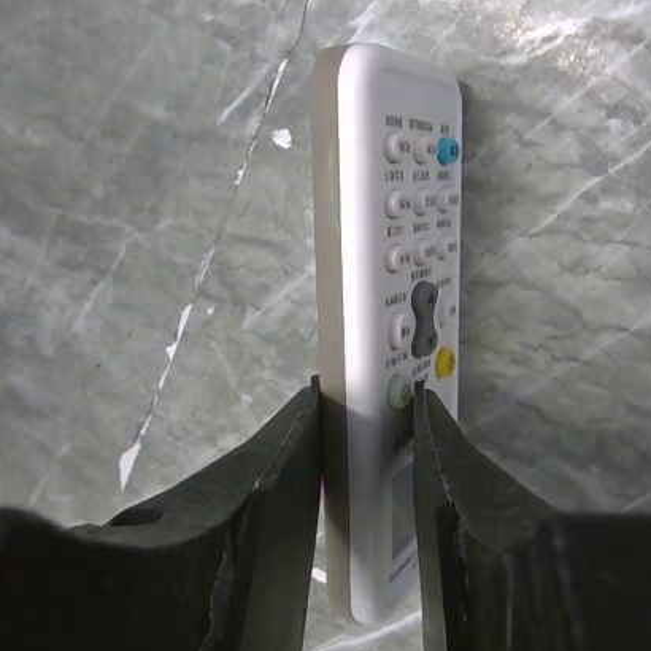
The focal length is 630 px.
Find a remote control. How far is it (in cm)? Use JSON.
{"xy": [385, 107], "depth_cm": 12.2}
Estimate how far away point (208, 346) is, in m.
0.209
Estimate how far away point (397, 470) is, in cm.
14.2
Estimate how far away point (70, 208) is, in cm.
22.2
